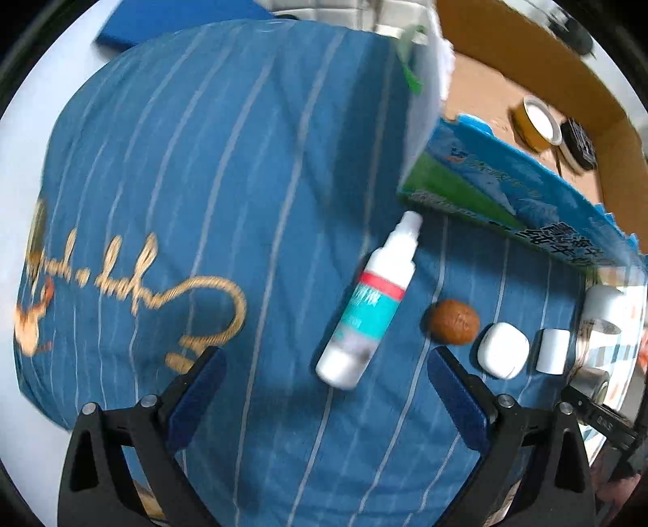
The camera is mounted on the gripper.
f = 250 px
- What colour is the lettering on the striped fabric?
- Gold or tan
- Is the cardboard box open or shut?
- The cardboard box is open.
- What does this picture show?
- A gripper reaches over a striped cushion-like surface holding a small bottle, a brown ball and several small white items, with a cardboard box beside them.
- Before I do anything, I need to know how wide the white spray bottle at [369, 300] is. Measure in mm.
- 31 mm.
